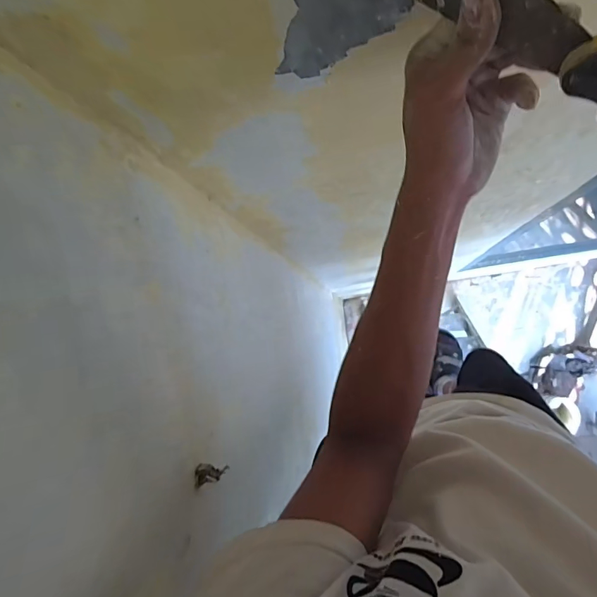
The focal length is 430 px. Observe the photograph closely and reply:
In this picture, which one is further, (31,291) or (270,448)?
(270,448)

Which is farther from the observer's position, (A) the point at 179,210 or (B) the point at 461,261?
(B) the point at 461,261

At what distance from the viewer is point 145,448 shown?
1.001 ft

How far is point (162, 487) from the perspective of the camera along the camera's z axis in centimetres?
32.0

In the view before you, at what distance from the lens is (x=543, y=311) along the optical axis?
6.518ft

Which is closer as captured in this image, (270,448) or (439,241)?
(439,241)

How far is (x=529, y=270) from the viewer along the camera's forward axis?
2023 millimetres

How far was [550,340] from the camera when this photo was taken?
6.461ft

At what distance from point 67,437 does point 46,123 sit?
6.71 inches

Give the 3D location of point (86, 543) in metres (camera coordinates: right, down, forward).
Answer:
(-0.107, 0.125, 0.243)

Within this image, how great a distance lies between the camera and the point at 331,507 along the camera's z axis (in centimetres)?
30.2

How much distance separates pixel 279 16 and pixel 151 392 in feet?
0.839

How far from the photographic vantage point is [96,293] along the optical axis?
271 mm

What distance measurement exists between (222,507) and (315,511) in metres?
0.136

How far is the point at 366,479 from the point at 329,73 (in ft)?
0.943

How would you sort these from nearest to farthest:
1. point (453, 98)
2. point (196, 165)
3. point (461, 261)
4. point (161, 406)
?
point (453, 98)
point (161, 406)
point (196, 165)
point (461, 261)

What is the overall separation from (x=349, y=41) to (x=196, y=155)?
0.173 metres

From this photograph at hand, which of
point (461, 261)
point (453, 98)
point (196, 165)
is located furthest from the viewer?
point (461, 261)

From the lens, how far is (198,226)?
0.446m

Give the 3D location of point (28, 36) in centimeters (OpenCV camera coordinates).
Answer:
(-13.2, -13.2, 22.1)

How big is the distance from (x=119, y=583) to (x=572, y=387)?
7.168 feet

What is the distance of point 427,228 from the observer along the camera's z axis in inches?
10.42

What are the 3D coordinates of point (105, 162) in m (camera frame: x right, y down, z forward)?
(-0.127, -0.093, 0.298)
